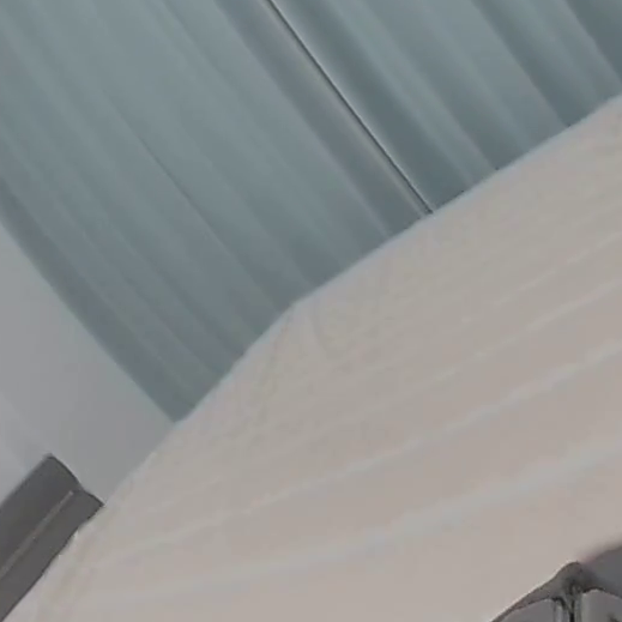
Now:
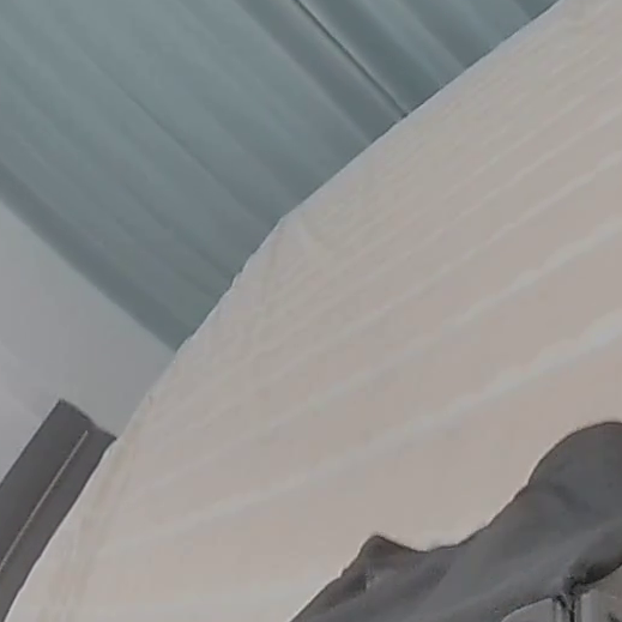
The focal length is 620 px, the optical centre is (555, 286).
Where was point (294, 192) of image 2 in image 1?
[310, 278]
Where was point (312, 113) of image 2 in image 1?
[335, 200]
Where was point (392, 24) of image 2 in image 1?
[425, 120]
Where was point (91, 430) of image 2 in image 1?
[76, 492]
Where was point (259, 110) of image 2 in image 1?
[283, 192]
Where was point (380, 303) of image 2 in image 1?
[370, 450]
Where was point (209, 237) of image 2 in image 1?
[219, 312]
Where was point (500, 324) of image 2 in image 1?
[500, 530]
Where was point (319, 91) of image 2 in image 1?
[345, 180]
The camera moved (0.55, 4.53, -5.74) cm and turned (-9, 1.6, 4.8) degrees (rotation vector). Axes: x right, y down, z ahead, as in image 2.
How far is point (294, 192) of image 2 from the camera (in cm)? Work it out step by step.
Match in image 1: (310, 278)
Lens distortion: too large to triangulate
Estimated depth ~ 170.1 cm
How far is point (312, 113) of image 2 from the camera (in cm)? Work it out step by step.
Match in image 1: (335, 200)
Lens distortion: too large to triangulate
Estimated depth ~ 153.5 cm
